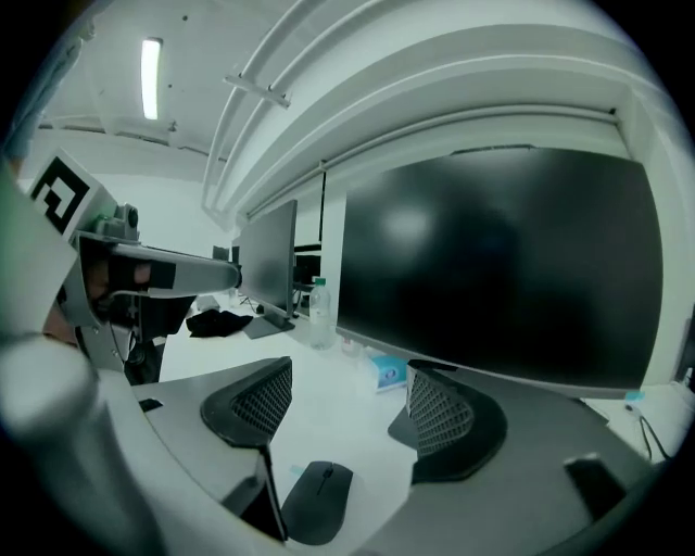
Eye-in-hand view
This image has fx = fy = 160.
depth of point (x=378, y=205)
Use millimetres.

265

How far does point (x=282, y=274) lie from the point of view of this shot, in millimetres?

420

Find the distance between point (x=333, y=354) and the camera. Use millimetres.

443

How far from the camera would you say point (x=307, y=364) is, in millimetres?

389

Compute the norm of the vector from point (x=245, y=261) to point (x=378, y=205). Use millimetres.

643

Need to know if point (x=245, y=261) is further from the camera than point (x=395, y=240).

yes

